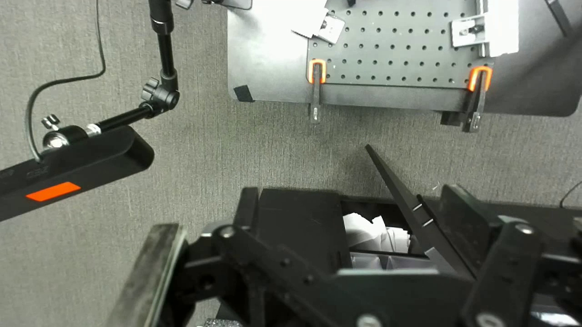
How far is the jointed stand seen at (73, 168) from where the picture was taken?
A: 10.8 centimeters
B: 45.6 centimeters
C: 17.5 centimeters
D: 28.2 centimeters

D

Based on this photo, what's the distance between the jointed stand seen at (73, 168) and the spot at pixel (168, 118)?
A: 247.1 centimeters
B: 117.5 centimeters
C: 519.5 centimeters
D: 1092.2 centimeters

B

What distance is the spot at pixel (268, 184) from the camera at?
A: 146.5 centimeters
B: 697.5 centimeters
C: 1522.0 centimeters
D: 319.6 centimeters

A

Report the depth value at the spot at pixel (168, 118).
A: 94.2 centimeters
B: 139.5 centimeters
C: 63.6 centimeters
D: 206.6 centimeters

B

